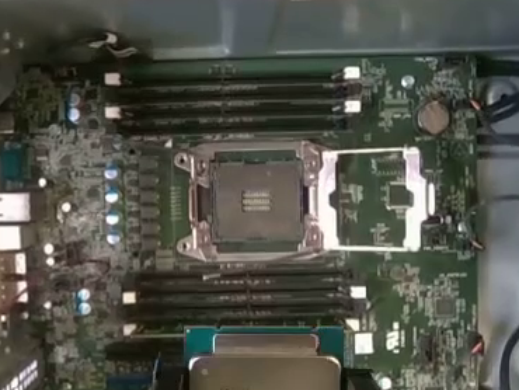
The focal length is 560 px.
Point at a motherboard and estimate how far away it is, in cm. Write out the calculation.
Position in the image: (265, 194)
Edges: (33, 248), (477, 247)
Apparent size = √((477 - 33)² + (248 - 247)²) = 444 px
Physical size ≈ 28.1 cm
Distance = focal length · physical size / apparent size = 560 · 28.1 / 444 = 35.4 cm
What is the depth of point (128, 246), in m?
0.358
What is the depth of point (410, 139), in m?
0.354
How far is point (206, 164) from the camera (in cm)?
35.4
